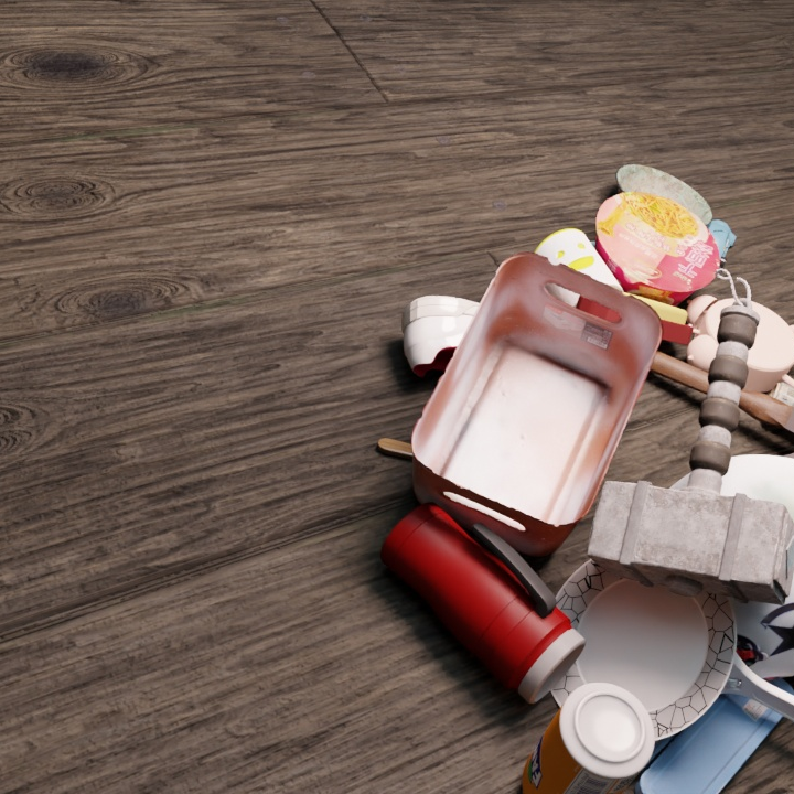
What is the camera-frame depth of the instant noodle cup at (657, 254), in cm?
136.9
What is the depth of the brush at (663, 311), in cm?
125.7
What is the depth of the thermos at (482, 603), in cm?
94.1
